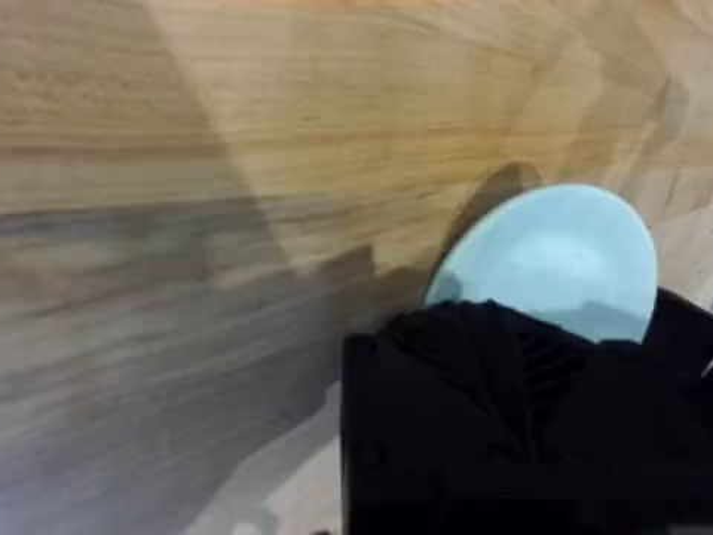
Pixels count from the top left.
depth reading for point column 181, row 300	12 centimeters
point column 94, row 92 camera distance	9 centimeters
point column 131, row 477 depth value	13 centimeters
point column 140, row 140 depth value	10 centimeters
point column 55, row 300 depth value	10 centimeters
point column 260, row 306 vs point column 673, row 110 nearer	point column 260, row 306
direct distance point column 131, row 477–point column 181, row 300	4 centimeters
